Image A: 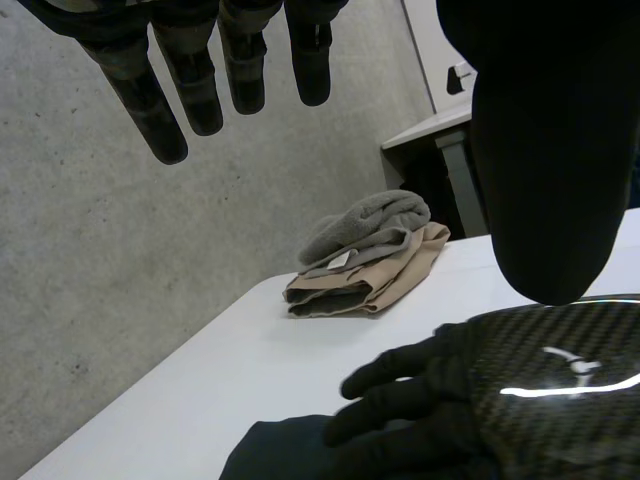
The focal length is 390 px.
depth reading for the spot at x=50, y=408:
544 mm
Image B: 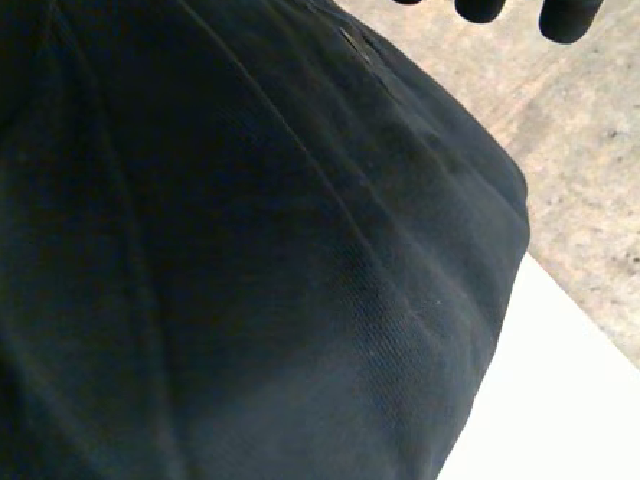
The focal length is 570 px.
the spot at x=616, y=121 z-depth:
610 mm
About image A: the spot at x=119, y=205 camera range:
681 mm
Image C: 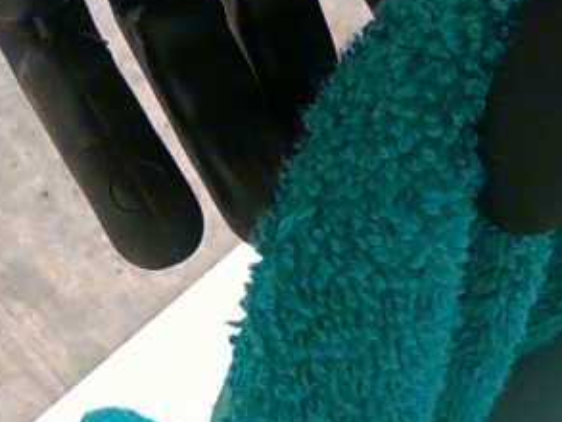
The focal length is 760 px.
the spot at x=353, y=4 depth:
911 mm
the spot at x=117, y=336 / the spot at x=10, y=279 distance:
109 mm
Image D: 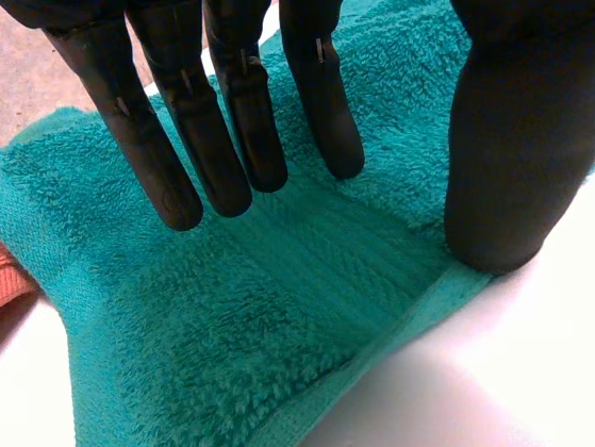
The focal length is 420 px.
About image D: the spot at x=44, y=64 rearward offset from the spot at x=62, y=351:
356 mm
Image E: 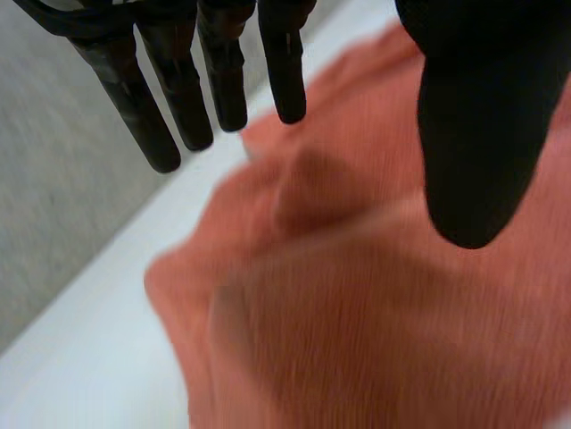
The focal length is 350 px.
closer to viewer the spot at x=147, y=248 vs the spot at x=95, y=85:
The spot at x=147, y=248
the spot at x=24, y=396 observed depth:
333 mm
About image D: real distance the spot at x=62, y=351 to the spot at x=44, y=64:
480 mm
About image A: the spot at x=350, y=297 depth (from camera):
571 mm
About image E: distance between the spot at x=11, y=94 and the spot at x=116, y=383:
412 mm
